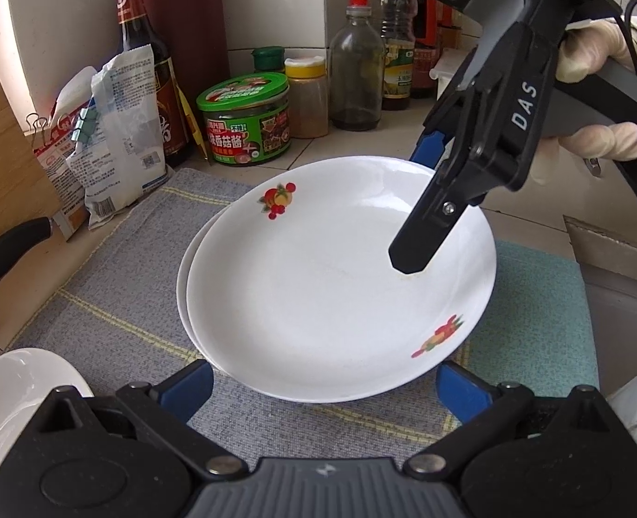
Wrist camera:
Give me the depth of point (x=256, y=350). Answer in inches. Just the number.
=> 6.7
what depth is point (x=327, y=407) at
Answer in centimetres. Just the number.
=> 17.4
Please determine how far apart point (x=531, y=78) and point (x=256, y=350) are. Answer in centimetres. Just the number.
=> 17.3
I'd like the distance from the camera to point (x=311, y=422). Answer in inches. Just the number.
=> 6.6
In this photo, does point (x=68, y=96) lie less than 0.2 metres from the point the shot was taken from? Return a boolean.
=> false
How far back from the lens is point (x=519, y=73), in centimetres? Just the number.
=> 9.4
